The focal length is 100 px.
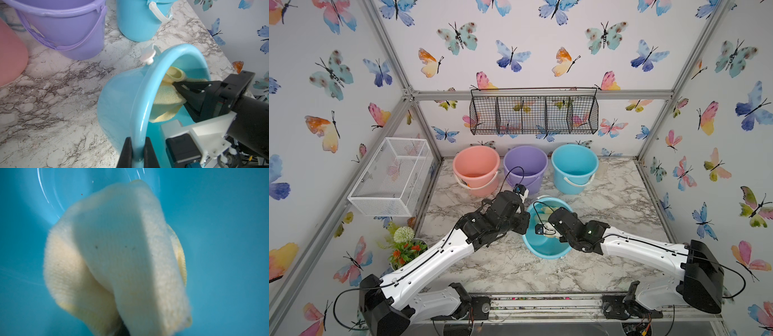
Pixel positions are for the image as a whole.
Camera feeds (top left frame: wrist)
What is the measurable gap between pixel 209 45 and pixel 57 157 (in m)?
0.716

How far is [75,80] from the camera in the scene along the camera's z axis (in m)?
0.302

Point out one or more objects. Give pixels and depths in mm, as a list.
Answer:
- cloth (165, 99): 179 mm

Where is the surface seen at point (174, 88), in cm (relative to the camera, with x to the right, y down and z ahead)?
(7.8, 0.8, 18.9)

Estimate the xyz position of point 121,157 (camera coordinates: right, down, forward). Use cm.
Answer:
(-0.9, 5.0, 7.1)

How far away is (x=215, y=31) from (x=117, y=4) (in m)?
0.570

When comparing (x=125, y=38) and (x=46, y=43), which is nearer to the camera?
(x=46, y=43)

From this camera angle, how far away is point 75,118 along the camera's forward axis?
271 millimetres

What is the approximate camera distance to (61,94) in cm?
28.2

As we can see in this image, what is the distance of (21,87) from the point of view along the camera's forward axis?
10.47 inches

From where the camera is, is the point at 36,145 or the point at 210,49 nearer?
the point at 36,145

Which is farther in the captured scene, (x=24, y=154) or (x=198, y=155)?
(x=24, y=154)

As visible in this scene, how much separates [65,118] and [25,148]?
0.097 metres

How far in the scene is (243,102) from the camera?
0.398 feet

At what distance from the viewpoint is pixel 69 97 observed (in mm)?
284

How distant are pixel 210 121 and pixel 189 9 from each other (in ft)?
2.117

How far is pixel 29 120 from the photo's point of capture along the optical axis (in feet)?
0.816

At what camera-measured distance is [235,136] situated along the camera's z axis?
0.409 feet
